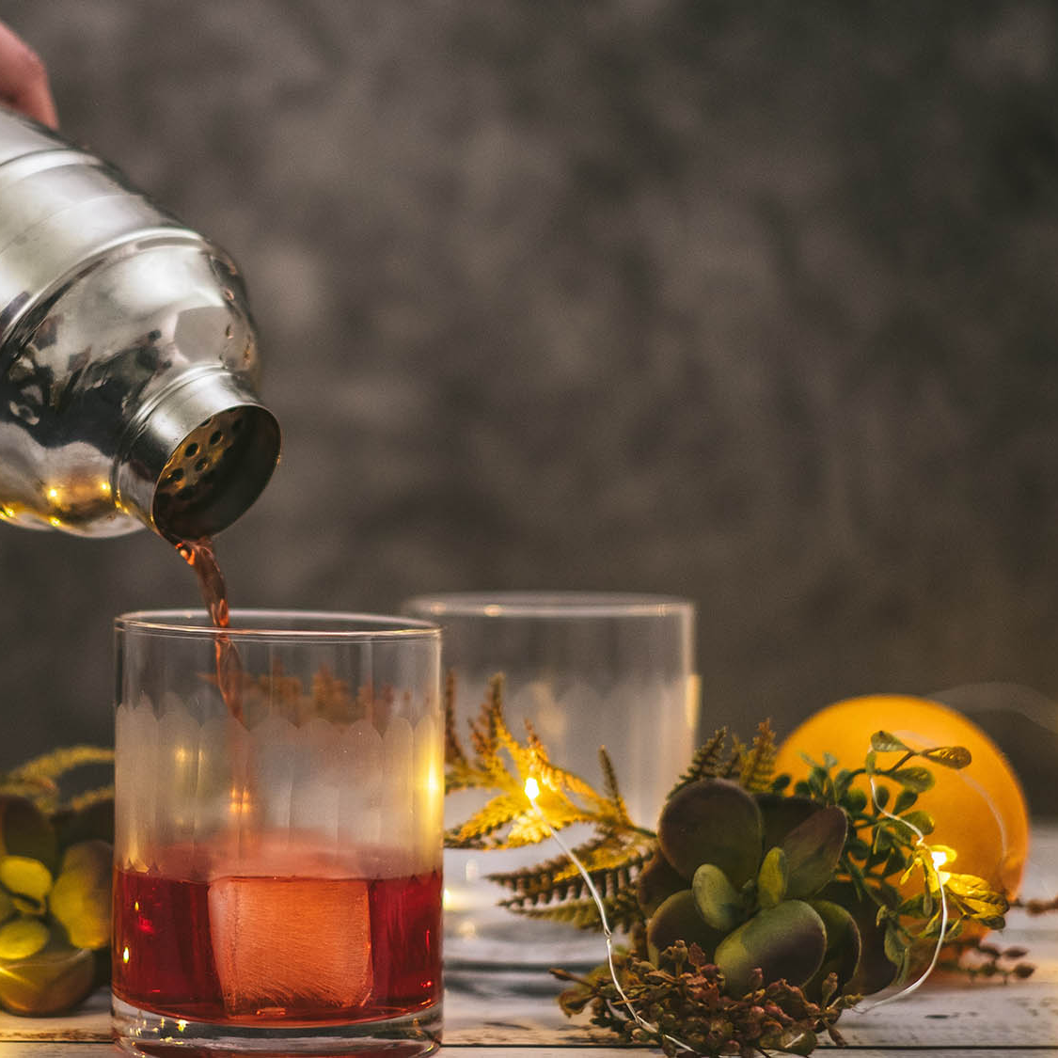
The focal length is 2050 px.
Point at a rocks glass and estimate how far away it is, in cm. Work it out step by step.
Location: (572, 716)
Opposite edges: (500, 960), (598, 595)
Span in the image = √((598 - 500)² + (960 - 595)²) = 378 px
True span ≈ 11.4 cm
Depth = focal length × true span / span in the image = 2050 × 11.4 / 378 = 61.8 cm
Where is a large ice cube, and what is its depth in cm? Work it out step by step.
Location: (290, 943)
Opposite edges: (214, 936), (369, 951)
Span in the image = √((369 - 214)² + (951 - 936)²) = 156 px
True span ≈ 3.7 cm
Depth = focal length × true span / span in the image = 2050 × 3.7 / 156 = 48.6 cm
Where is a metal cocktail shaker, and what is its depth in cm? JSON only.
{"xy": [2, 294], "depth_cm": 54.0}
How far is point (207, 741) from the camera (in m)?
0.493
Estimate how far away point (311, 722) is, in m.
0.490
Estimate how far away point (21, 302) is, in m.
0.537
